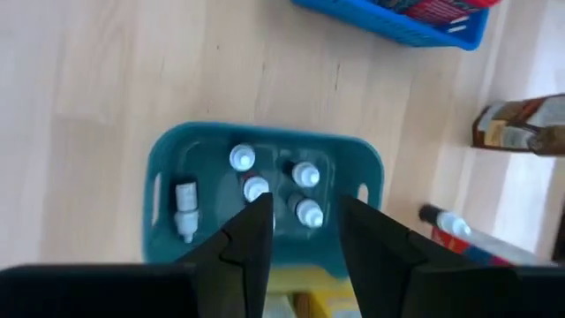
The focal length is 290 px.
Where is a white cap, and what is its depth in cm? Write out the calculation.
Position in the image: (242, 155)
Endpoints: (242, 144), (242, 170)
Apparent size = 170 - 144 = 26 px
Actual size ≈ 1.8 cm
Distance = focal length · actual size / apparent size = 290 · 1.8 / 26 = 20.1 cm
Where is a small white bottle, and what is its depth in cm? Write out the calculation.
Position in the image: (305, 170)
Endpoints: (295, 165), (315, 185)
Apparent size = √((315 - 295)² + (185 - 165)²) = 28 px
Actual size ≈ 2.1 cm
Distance = focal length · actual size / apparent size = 290 · 2.1 / 28 = 21.8 cm
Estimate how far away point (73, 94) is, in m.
0.201
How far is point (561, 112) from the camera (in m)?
0.231
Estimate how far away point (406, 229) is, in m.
0.074
